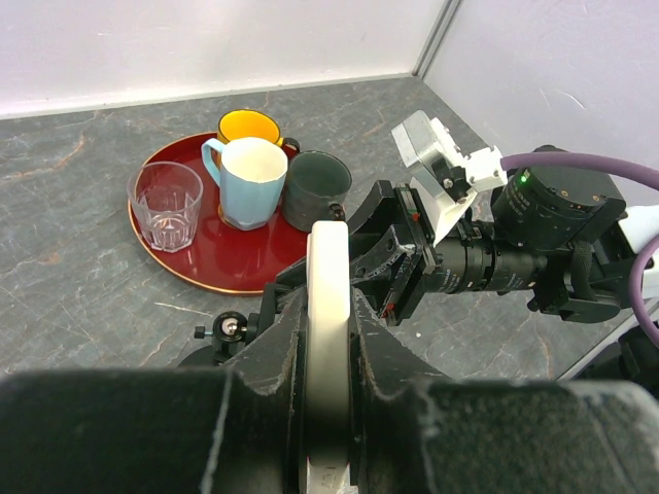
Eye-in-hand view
How far does the camera sit from the phone seen at (327, 257) (millimetres)? No need to be exact.
Answer:
123 millimetres
which of the surface at (234, 240) and the surface at (578, 303) does the camera see from farther away
Answer:
the surface at (234, 240)
Is the surface at (287, 359) more in the foreground than the surface at (116, 133)?
Answer:
yes
Distance of the surface at (462, 333) from the lens (millimetres)? No need to be exact.
Answer:
578 millimetres
does the surface at (196, 236) sit further than 1000 millimetres away from the lens
Answer:
no
Depth of the surface at (216, 277) from the viewer (millimetres)? No need to be exact.
Answer:
519 millimetres
Work out how far the surface at (287, 359) is from the phone seen at (327, 257). (in millimetres) No need to be exact.
Answer:
44 millimetres
